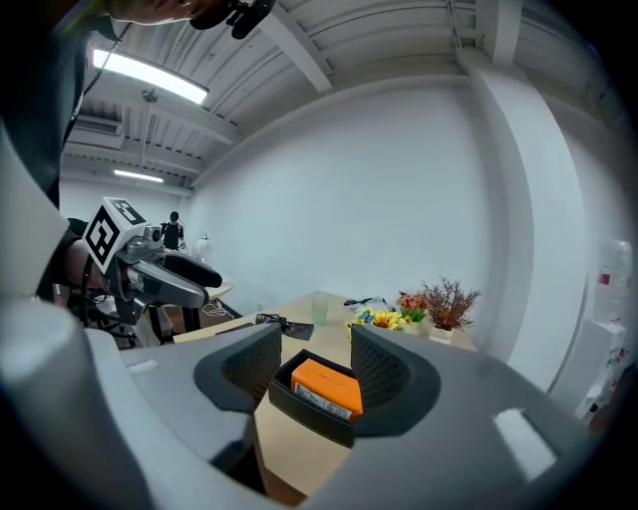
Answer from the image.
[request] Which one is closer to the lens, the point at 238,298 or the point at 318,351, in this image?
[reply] The point at 318,351.
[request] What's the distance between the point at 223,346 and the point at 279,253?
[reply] About 1.49 m.
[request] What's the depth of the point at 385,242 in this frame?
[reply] About 0.98 m.
